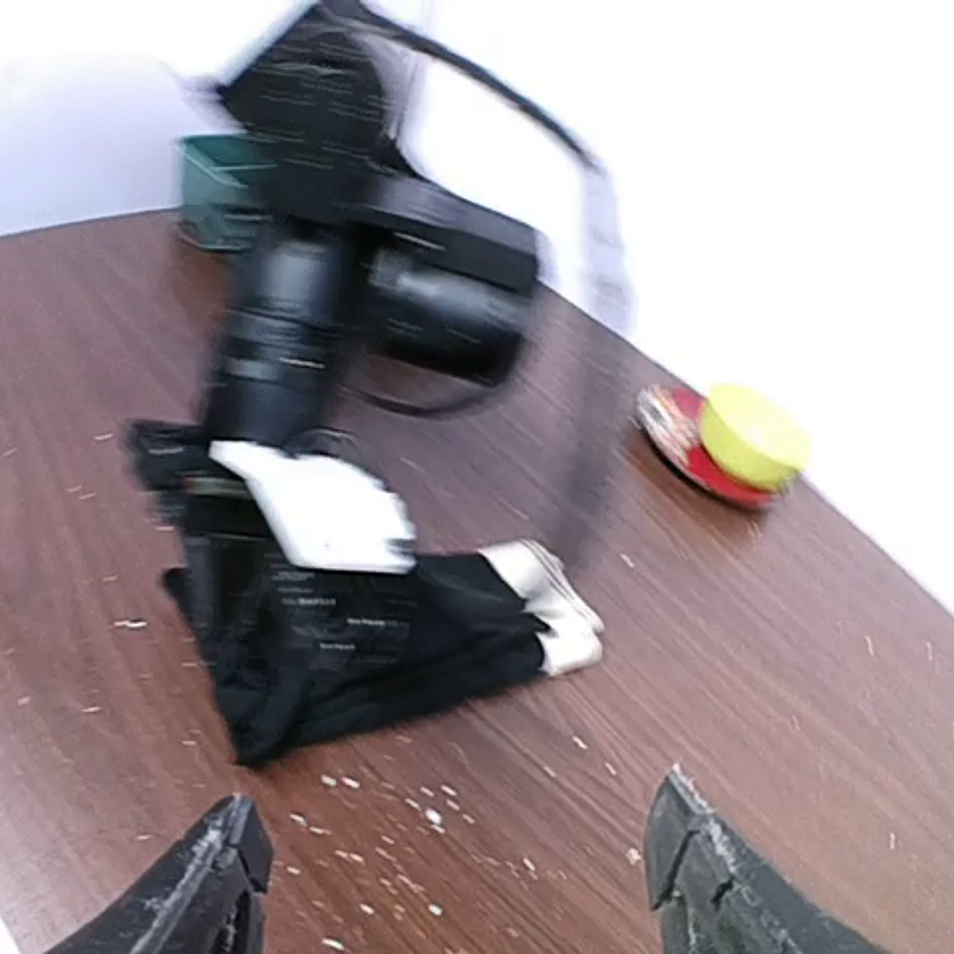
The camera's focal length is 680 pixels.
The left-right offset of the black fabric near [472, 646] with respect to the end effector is 0.4 in right.
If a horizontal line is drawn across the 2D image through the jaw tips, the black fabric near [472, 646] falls above it.
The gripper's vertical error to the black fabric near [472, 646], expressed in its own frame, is 5.3 in down.
